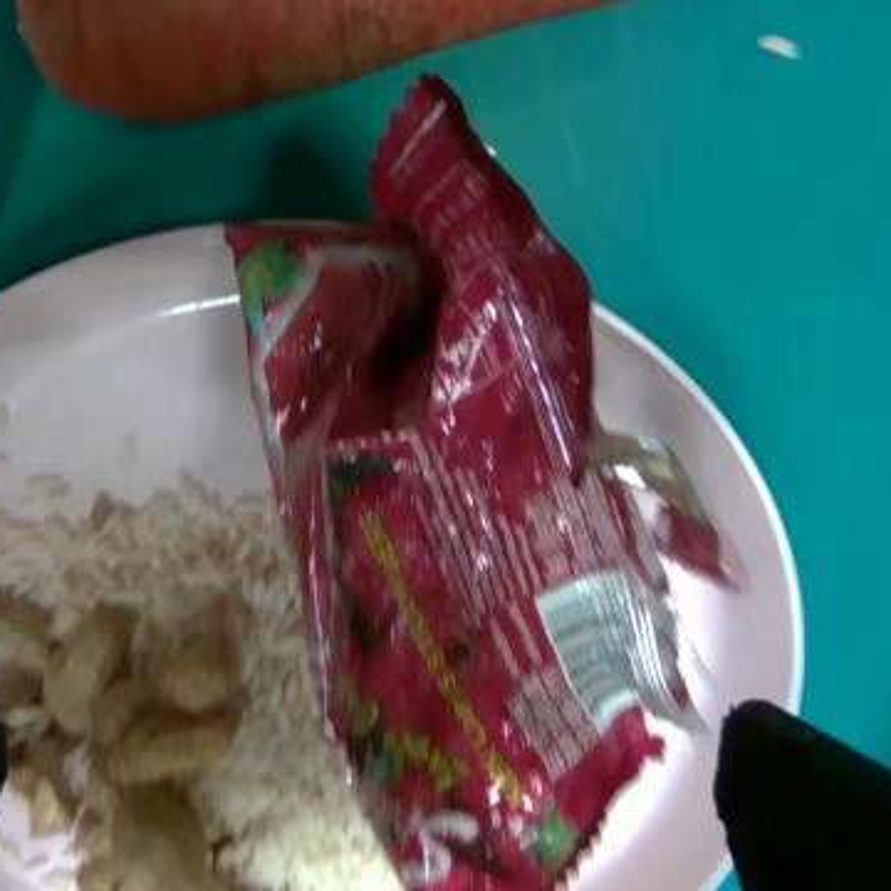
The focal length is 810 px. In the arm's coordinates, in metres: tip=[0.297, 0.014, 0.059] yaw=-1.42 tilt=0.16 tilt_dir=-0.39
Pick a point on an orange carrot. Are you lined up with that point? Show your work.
Orange carrot: at (167, 60)
Going straight down, the gripper lands at: (349, 682)
Offset right in the picture ≈ -0.022 m
Offset up in the picture ≈ 0.077 m
Picture right, in the arm's axes = (cos(yaw), sin(yaw)) = (cos(-1.42), sin(-1.42)) = (0.150, -0.989)
Picture up, in the arm's axes = (-sin(yaw), cos(yaw)) = (0.989, 0.150)
Move = offset right × picture right + offset up × picture up = -0.022 × (0.150, -0.989) + 0.077 × (0.989, 0.150) = (0.073, 0.033) m
Goal = tip + move = (0.297, 0.014) + (0.073, 0.033) = (0.370, 0.047) m
Distance to move = √(0.073² + 0.033²) = 0.080 m
Lined up (within 0.02 m)? 0.080 ≥ 0.02, so no
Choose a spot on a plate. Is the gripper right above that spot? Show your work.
Plate: at (77, 382)
Going straight down, the gripper lands at: (349, 682)
Offset right in the picture ≈ -0.043 m
Offset up in the picture ≈ 0.029 m
Picture right, in the arm's axes = (cos(yaw), sin(yaw)) = (cos(-1.42), sin(-1.42)) = (0.150, -0.989)
Picture up, in the arm's axes = (-sin(yaw), cos(yaw)) = (0.989, 0.150)
Move = offset right × picture right + offset up × picture up = -0.043 × (0.150, -0.989) + 0.029 × (0.989, 0.150) = (0.022, 0.047) m
Goal = tip + move = (0.297, 0.014) + (0.022, 0.047) = (0.319, 0.061) m
Distance to move = √(0.022² + 0.047²) = 0.052 m
Lined up (within 0.02 m)? 0.052 ≥ 0.02, so no
